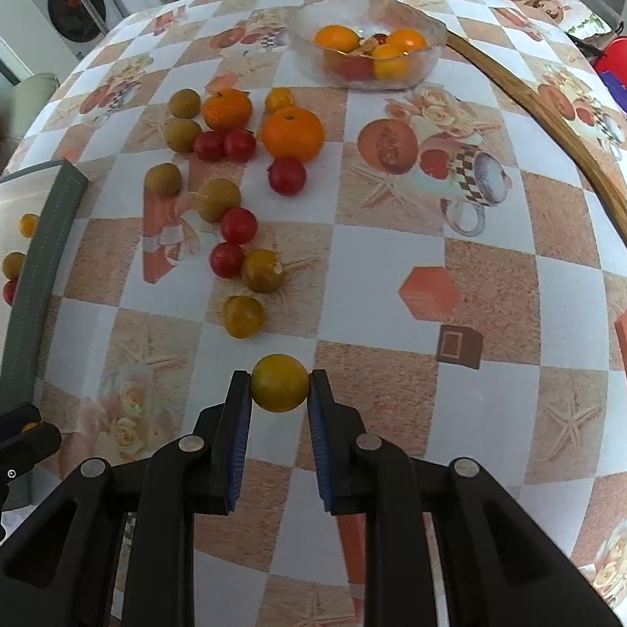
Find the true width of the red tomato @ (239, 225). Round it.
0.02 meters
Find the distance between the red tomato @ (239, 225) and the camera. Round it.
0.18 meters
